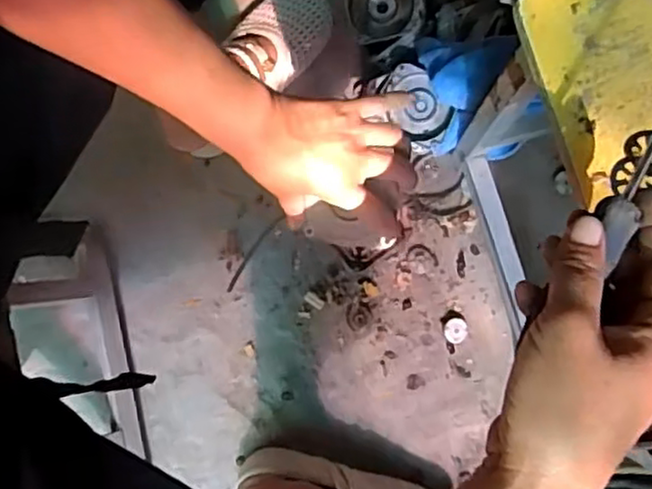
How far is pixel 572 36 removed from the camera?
41.6 cm

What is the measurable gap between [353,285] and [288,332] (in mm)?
95

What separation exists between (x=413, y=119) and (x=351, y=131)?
29.6 centimetres

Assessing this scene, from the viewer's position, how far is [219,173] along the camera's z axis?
0.847 m

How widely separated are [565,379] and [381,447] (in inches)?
22.39

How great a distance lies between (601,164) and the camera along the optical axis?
0.410 meters

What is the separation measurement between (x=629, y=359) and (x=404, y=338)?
556mm

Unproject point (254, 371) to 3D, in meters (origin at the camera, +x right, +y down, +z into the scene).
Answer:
(-0.084, 0.148, 0.825)

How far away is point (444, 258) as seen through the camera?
0.835 m

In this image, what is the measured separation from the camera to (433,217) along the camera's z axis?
2.744ft

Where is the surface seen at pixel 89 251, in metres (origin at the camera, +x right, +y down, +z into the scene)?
(-0.274, 0.007, 0.812)

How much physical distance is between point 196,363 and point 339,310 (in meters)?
0.178

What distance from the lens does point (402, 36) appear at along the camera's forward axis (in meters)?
0.781

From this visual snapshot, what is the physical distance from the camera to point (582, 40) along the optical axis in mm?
415

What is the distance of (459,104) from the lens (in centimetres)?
71.8

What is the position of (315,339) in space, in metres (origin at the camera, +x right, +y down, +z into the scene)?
(-0.012, 0.112, 0.823)

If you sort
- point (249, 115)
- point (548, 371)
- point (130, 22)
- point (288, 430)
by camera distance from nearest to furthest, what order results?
point (548, 371) → point (130, 22) → point (249, 115) → point (288, 430)

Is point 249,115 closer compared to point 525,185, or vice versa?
point 249,115

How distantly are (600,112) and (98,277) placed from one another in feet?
1.995

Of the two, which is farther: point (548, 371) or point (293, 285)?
point (293, 285)

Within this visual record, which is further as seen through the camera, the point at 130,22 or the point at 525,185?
the point at 525,185

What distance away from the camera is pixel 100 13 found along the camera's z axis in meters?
0.377

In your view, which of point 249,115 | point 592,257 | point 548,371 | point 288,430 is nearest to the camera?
point 548,371
